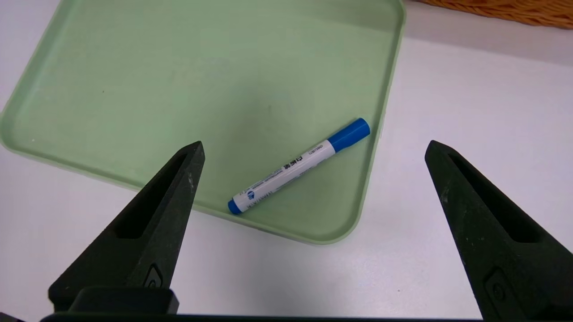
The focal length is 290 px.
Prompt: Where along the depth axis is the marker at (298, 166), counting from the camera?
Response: 10.2 in.

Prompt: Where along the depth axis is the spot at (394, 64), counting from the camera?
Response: 11.2 in.

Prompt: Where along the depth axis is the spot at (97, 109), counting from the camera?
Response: 12.2 in.

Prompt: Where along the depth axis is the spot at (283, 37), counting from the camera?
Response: 12.1 in.

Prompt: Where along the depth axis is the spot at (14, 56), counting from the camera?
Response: 13.5 in.

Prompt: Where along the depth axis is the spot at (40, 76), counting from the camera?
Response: 12.8 in.

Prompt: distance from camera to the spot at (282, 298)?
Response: 9.8 in.

